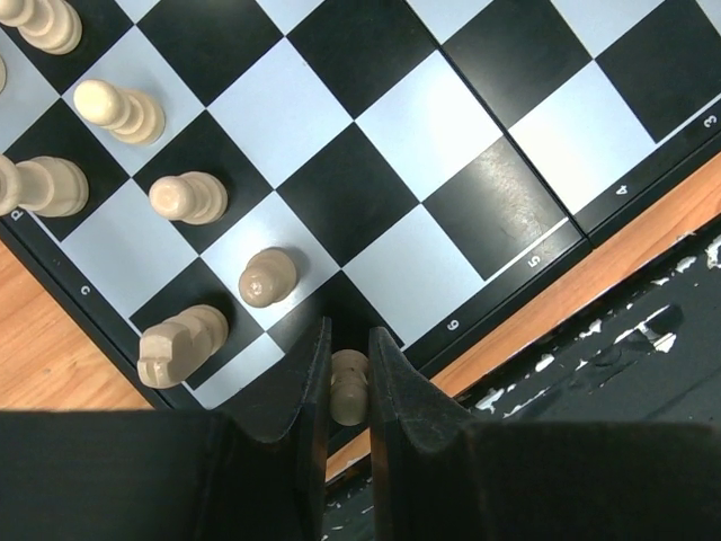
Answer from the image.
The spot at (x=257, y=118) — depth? Maybe 14.5 cm.
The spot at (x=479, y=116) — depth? Maybe 14.4 cm.
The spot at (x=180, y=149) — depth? Maybe 14.6 cm.
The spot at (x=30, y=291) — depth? Maybe 17.0 cm.
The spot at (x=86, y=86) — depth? Maybe 11.8 cm.
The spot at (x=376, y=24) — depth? Maybe 14.1 cm.
